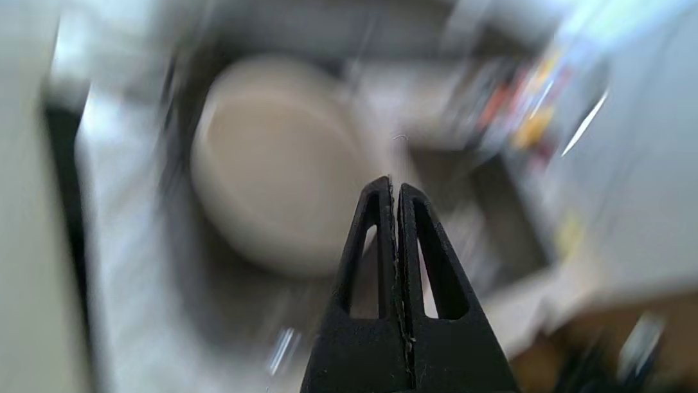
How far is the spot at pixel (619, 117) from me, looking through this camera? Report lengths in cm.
110.0 centimeters
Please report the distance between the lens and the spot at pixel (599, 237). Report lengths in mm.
1157 millimeters
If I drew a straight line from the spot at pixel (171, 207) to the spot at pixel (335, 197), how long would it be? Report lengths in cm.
21.4 centimeters
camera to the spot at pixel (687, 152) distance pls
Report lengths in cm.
99.2 centimeters
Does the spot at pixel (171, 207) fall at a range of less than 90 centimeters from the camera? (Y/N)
Y
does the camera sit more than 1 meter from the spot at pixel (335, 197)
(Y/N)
N
